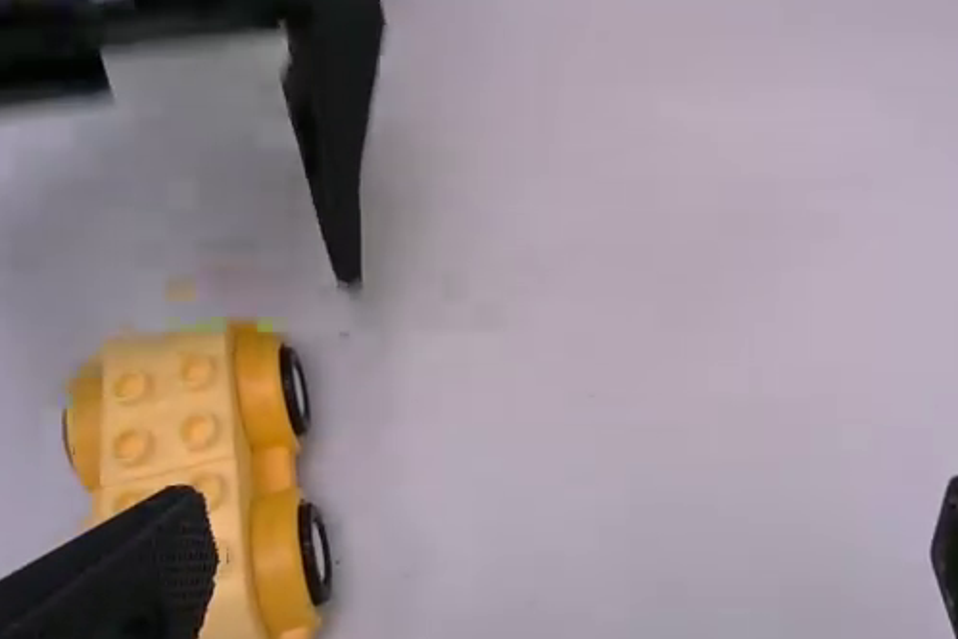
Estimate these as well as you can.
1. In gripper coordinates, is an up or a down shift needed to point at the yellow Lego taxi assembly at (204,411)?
down
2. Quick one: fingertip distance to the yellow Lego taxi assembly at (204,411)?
13.8 centimeters
